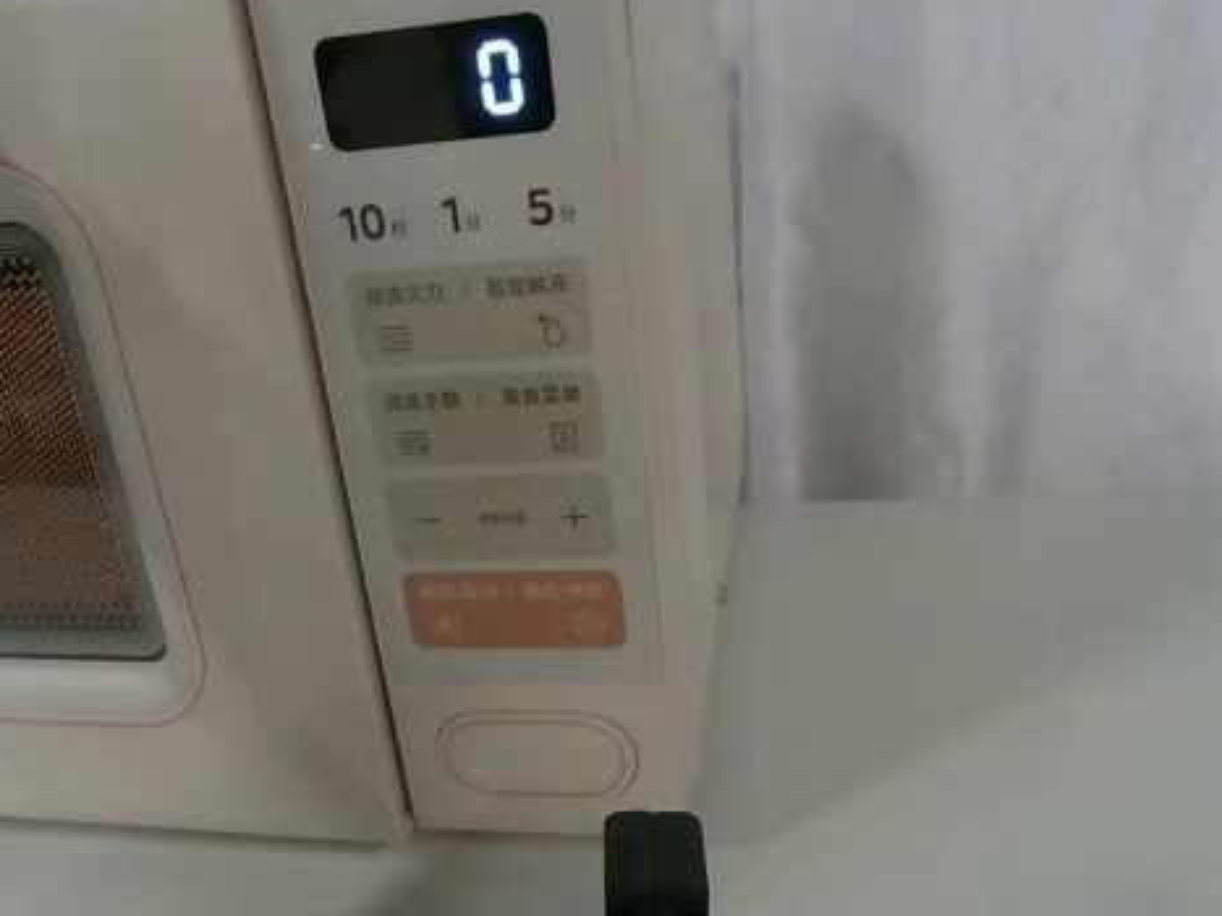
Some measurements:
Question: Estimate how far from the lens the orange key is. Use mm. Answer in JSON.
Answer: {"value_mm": 272}

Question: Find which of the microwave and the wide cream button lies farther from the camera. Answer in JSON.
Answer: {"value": "wide cream button"}

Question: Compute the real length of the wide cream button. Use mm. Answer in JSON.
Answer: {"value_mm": 57}

